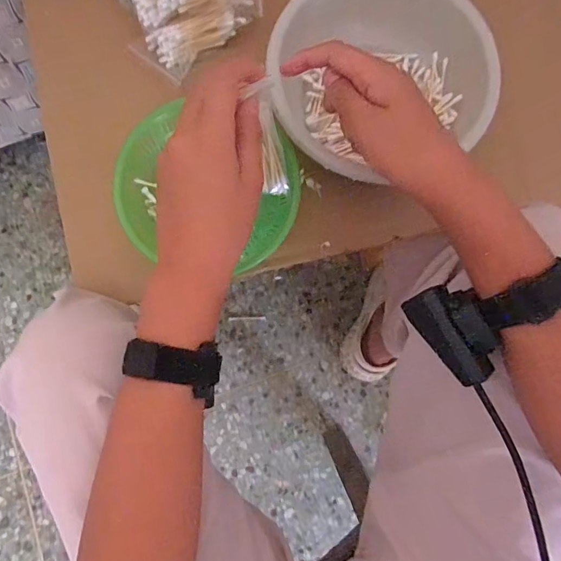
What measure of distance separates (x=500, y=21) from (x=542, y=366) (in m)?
0.512

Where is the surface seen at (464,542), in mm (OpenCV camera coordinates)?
(145, 211, 360)

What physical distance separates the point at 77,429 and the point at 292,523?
62.0cm

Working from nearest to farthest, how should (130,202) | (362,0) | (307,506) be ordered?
(130,202)
(362,0)
(307,506)

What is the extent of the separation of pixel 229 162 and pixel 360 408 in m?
0.662

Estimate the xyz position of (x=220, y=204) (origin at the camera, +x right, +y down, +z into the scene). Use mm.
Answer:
(-41, -49, 283)

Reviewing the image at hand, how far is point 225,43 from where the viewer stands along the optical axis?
17.18 inches

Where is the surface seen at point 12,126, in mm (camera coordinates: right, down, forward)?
(-489, -280, 745)

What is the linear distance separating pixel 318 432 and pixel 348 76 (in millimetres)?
660

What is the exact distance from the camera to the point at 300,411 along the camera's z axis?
2.685ft

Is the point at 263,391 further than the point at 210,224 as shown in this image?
Yes

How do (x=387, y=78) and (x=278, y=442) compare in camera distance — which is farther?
(x=278, y=442)

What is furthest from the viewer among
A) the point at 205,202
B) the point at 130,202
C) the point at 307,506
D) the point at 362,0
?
the point at 307,506

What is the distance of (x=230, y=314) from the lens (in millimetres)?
838

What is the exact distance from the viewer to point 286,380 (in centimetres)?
82.6

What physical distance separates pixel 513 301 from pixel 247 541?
282 mm

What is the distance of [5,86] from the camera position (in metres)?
0.676

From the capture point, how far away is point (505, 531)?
1.142 ft

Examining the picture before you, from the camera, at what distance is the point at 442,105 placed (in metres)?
0.423

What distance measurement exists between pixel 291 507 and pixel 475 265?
2.120 feet

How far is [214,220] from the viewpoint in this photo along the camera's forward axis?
0.284 meters

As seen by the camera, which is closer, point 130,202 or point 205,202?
point 205,202

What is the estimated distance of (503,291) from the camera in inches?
11.59
